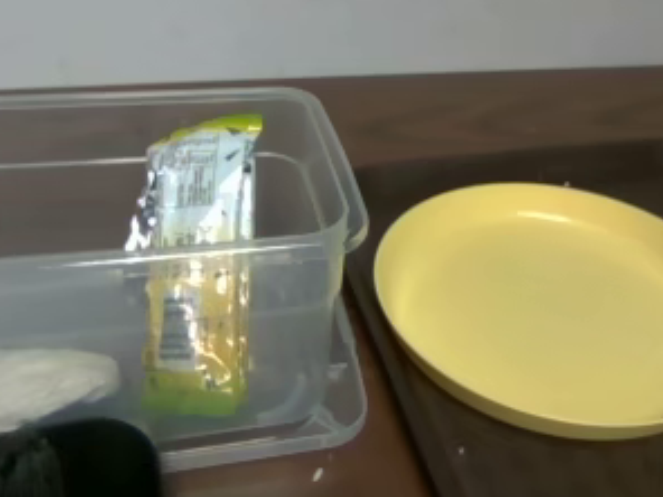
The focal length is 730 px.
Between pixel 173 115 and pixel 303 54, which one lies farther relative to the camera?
pixel 303 54

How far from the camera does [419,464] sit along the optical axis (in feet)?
0.96

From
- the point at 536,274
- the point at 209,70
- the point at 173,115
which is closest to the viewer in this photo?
the point at 173,115

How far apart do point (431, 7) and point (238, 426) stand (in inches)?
16.57

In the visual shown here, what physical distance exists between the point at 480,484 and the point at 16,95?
467mm

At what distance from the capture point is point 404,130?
1.756ft

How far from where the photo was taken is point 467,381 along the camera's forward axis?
32.4 centimetres

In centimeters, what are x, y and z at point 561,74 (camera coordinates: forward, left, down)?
(63.7, -20.6, -15.6)

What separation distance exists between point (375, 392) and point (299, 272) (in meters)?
0.09

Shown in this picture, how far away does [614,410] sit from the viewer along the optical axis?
31.4cm

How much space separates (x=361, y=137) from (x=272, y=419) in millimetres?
274

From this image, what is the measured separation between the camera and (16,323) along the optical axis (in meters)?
0.25

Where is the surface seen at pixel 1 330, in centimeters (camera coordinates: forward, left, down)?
(24.7, 10.9, 2.7)

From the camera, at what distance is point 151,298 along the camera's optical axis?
250 mm

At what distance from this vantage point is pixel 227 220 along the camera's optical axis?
1.005ft

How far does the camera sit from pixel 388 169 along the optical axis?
1.535 ft

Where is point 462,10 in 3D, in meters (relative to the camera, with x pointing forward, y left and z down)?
(0.599, -0.110, -0.201)

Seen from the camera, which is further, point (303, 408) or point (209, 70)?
point (209, 70)

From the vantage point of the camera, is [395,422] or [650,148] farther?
[650,148]

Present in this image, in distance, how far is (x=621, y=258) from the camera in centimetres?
40.0

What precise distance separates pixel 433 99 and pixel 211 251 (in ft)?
1.25

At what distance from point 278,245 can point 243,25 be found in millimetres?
380

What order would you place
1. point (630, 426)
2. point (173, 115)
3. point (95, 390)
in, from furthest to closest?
point (173, 115)
point (630, 426)
point (95, 390)
